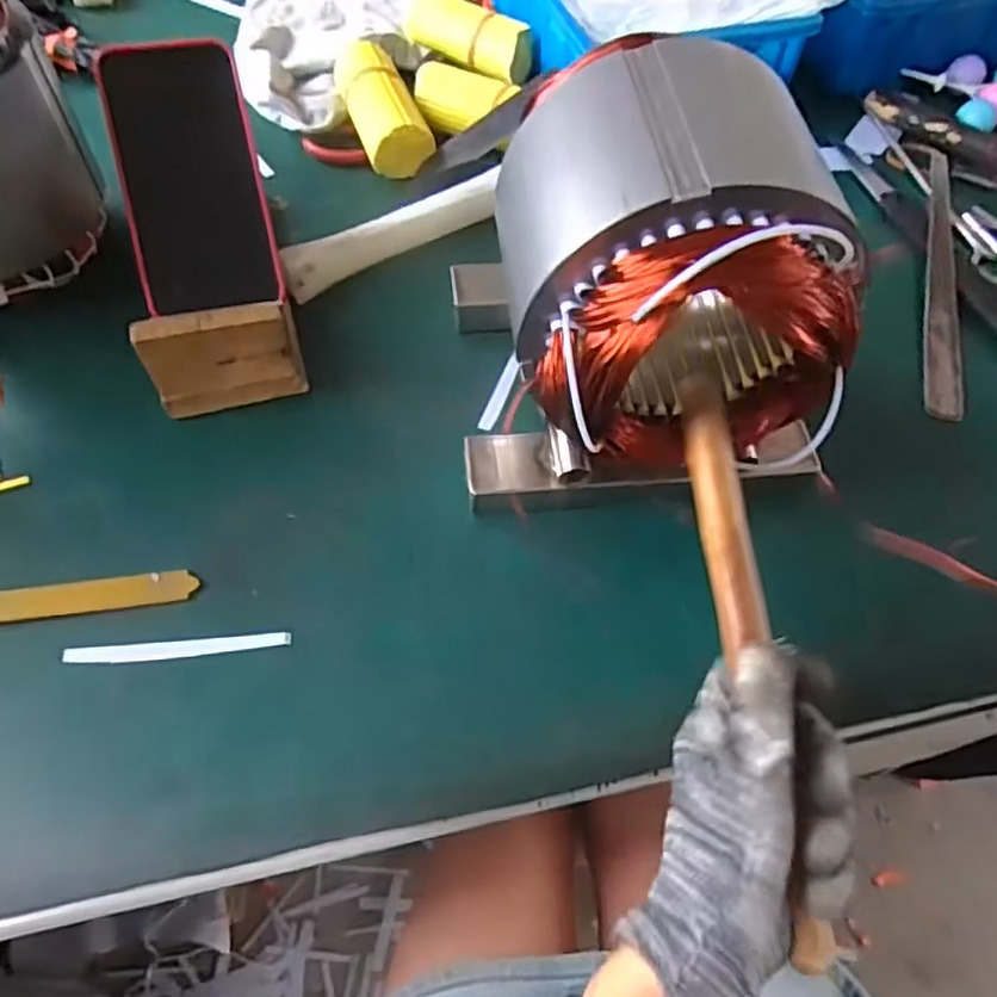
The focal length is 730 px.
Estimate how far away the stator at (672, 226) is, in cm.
34.7
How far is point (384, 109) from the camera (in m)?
0.551
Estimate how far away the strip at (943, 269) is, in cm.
52.3
